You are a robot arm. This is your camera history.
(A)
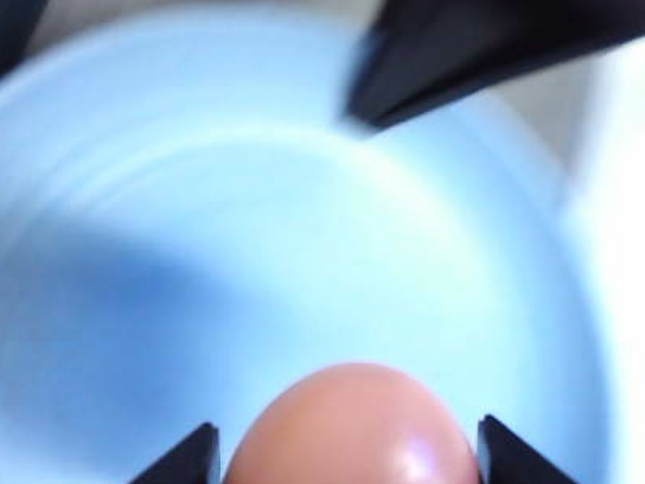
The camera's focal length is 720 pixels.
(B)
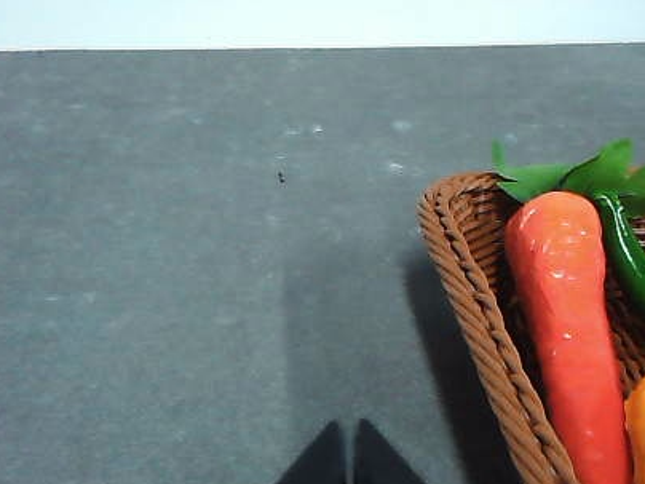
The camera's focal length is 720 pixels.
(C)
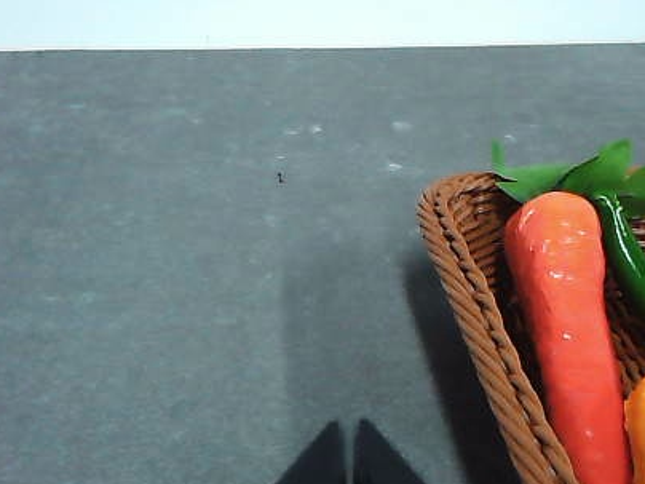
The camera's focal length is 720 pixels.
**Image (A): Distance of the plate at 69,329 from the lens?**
Maybe 22.2 cm.

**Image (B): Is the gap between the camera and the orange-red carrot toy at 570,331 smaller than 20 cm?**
no

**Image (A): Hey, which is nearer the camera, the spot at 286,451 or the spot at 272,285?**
That's the spot at 286,451.

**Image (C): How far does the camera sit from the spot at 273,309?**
About 35.9 cm.

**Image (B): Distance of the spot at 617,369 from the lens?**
It's 26.2 cm away.

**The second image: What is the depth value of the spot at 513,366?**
About 22.1 cm.

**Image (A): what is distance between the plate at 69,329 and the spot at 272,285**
Around 6.4 cm, point to point.

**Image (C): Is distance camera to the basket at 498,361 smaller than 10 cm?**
no

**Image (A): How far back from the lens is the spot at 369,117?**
Roughly 21.0 cm.

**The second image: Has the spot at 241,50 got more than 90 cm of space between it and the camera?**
no

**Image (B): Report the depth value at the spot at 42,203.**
The spot at 42,203 sits about 45.1 cm away.

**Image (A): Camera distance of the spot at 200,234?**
Somewhere near 24.3 cm.

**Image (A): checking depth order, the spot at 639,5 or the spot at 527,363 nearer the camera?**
It looks like the spot at 639,5 is nearer.

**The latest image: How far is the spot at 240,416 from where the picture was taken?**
The camera is 29.5 cm from the spot at 240,416.

